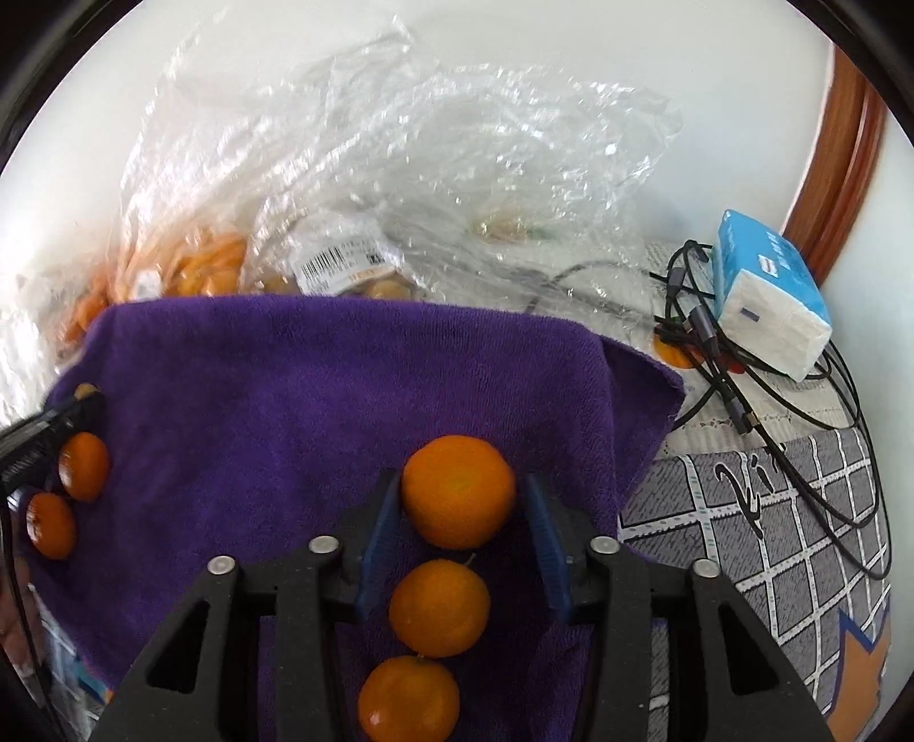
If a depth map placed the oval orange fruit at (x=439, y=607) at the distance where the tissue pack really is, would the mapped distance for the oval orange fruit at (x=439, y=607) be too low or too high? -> too high
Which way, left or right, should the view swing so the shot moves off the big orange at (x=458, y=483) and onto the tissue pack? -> right
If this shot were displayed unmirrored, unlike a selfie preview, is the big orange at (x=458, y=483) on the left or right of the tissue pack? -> left
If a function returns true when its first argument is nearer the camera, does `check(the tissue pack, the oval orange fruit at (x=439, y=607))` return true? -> no
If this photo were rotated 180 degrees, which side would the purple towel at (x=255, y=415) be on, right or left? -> right
